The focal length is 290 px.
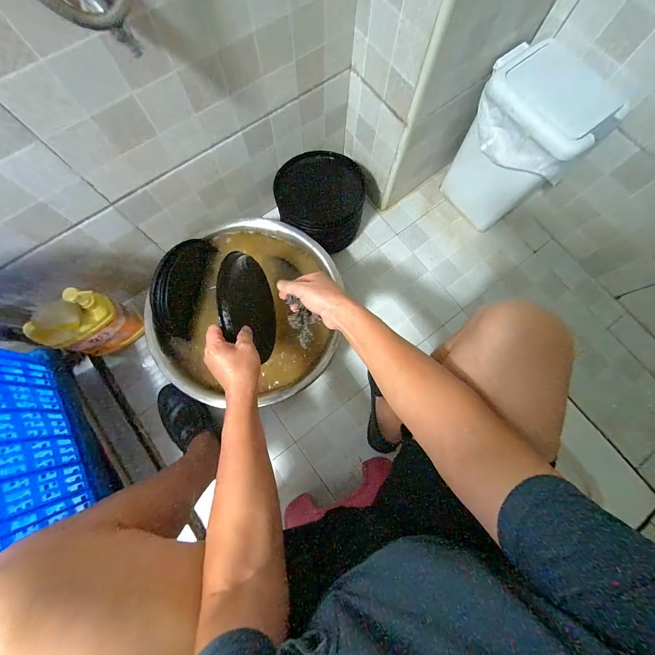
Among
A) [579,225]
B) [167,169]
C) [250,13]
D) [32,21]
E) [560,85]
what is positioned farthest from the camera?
[579,225]

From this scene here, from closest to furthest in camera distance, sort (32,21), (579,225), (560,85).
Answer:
(32,21), (560,85), (579,225)

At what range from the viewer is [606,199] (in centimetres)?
75.3

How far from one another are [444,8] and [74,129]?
0.596 metres

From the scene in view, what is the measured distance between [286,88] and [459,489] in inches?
29.63

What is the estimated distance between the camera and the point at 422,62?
51.4 centimetres

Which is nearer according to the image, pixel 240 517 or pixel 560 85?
pixel 240 517

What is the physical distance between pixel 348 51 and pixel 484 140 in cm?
36.6

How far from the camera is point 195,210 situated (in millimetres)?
679

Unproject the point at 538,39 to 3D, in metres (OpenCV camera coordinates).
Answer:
(0.467, -0.638, 0.643)

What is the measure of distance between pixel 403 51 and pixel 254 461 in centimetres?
74.0

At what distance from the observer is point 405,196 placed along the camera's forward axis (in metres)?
0.910

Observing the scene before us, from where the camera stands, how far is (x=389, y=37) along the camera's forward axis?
53.5cm

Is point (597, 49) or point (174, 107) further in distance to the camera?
point (597, 49)

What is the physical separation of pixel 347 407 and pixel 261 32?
0.797 meters

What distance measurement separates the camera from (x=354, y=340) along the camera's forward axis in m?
0.436

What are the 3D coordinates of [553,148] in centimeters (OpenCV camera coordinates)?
(46.2, -36.6, 59.3)

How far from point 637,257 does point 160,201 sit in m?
1.191

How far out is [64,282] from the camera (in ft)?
2.018

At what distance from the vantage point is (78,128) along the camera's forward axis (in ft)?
1.472

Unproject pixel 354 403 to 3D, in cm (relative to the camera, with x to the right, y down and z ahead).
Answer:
(7.5, 20.7, 79.1)

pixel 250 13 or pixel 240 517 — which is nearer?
pixel 240 517

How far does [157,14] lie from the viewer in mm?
387
